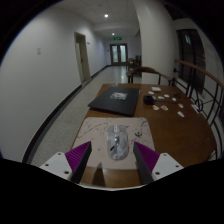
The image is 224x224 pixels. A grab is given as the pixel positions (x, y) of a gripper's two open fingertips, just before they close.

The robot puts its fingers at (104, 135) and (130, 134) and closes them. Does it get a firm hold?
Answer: Yes

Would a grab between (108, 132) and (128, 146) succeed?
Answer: No

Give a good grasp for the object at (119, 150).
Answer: [[104, 139], [131, 139]]

